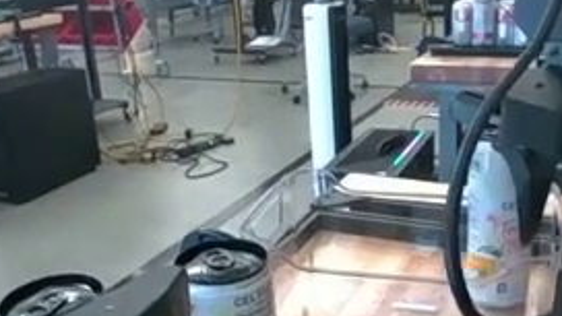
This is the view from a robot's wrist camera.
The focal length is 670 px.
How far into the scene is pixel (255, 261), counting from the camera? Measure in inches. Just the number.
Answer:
14.9
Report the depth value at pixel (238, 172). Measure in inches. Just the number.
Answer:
143.5
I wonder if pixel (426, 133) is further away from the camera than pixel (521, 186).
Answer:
yes
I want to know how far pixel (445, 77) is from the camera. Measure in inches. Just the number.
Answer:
66.8
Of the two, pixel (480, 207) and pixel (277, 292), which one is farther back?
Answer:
pixel (277, 292)
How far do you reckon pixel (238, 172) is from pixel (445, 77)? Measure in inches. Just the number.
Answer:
81.6
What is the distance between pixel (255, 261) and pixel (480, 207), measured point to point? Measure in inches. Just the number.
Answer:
7.2
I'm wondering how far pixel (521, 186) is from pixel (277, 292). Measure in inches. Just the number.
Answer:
11.0
